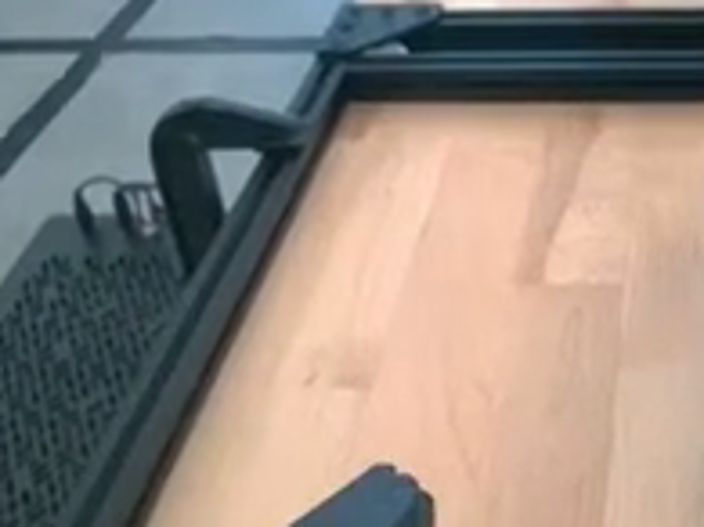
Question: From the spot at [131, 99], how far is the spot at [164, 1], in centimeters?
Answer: About 48.2 cm, straight-line.

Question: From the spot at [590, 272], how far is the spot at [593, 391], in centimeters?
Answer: About 7.3 cm, straight-line.

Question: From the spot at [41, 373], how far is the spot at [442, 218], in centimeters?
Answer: About 38.5 cm, straight-line.

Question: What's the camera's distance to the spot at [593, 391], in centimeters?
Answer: Approximately 43.2 cm.

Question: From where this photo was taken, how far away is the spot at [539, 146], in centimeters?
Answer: Depth: 57.6 cm.

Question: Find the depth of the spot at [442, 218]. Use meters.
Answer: 0.538 m from the camera.

